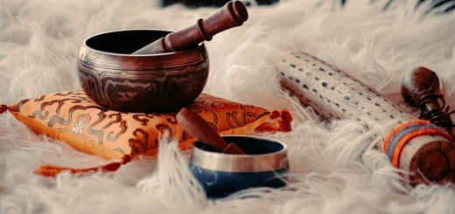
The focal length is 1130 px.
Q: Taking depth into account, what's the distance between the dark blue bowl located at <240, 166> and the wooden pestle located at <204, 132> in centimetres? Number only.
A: 4.6
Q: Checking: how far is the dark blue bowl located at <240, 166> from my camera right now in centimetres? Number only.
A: 90.5
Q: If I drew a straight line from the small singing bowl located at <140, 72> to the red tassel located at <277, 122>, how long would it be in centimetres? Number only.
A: 16.2
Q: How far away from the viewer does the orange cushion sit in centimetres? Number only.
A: 100.7
